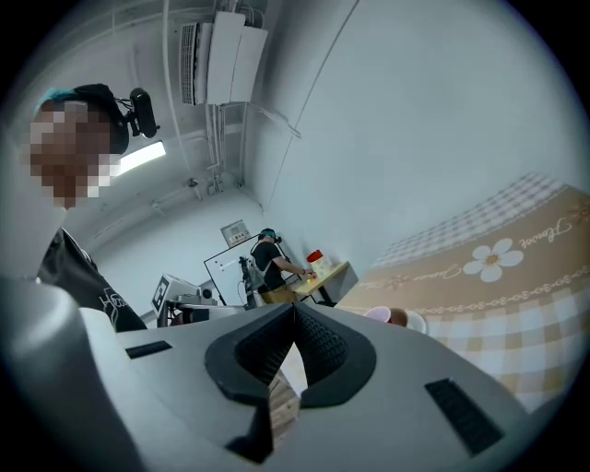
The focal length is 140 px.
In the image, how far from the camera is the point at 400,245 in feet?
2.537

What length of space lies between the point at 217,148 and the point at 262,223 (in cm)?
168.5

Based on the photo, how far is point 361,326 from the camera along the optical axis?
6.2 cm

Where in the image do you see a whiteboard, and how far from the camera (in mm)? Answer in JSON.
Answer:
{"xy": [227, 273], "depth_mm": 2100}

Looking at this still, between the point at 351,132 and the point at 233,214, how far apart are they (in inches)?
103.62

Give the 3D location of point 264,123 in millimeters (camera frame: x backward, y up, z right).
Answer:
(-1586, 1525, -404)

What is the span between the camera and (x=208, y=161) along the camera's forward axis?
219.9 centimetres

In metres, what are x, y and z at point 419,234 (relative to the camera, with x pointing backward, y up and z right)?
(-0.692, 0.004, 0.786)

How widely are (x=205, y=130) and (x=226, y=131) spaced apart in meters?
0.338

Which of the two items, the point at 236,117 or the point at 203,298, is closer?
the point at 203,298

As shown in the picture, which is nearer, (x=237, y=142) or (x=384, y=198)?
(x=384, y=198)

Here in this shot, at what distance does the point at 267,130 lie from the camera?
160.4 cm

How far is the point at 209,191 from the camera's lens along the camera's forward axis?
2687mm

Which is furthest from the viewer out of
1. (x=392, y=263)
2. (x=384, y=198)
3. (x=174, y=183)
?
(x=174, y=183)

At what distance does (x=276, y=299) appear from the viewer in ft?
4.930

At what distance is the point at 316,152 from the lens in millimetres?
1224

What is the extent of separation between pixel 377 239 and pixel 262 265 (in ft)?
3.902

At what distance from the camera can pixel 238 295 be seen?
2040 millimetres
